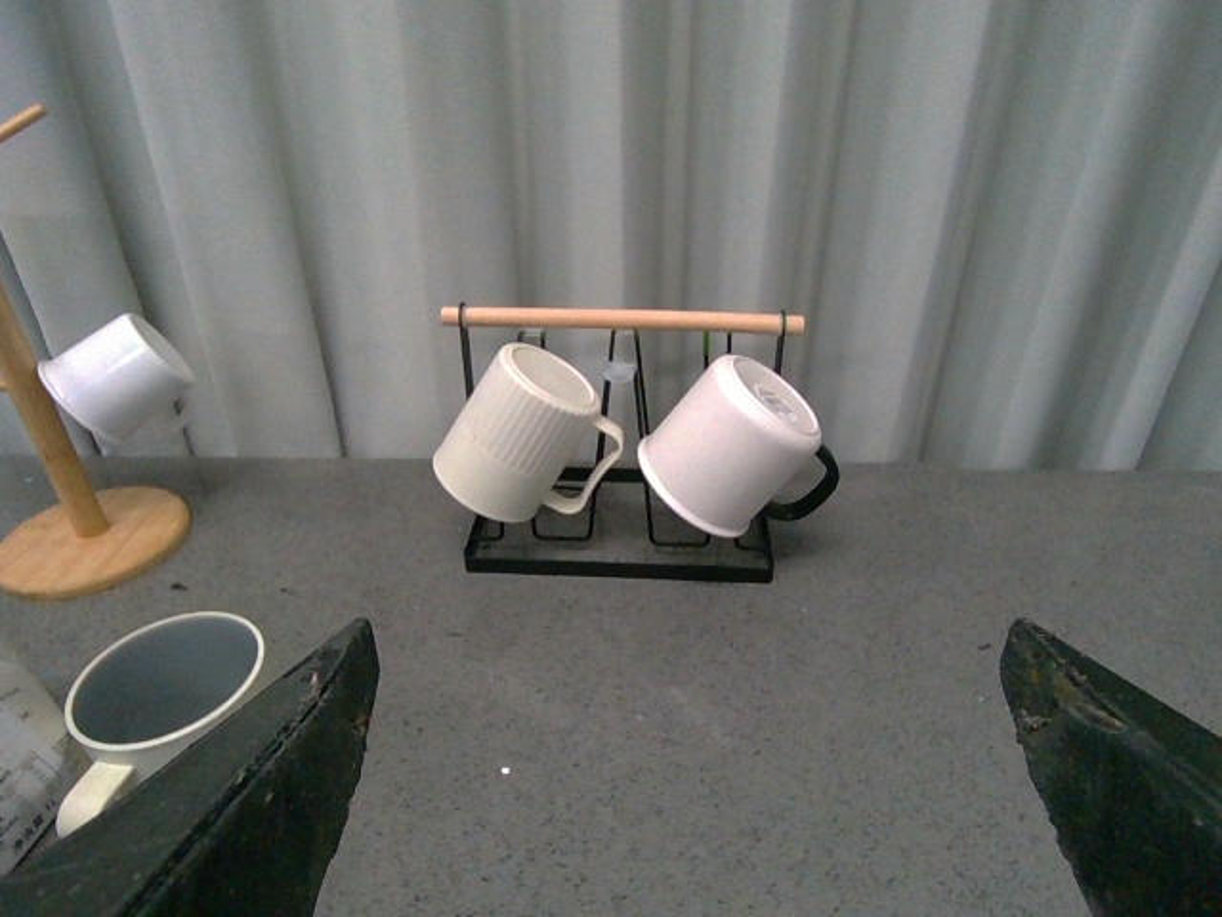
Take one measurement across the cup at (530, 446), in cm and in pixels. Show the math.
True size ≈ 11.6 cm
Endpoints: (485, 517), (578, 372)
Size in pixels = √((578 - 485)² + (517 - 372)²) = 172 px
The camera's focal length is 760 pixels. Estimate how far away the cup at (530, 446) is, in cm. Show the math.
Depth = focal length × true size / size in pixels = 760 × 11.6 / 172 = 51.3 cm
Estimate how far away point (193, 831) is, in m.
0.06
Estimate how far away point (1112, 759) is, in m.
0.08
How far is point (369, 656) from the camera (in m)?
0.10
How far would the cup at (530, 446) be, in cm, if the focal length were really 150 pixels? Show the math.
Depth = focal length × true size / size in pixels = 150 × 11.6 / 172 = 10.1 cm
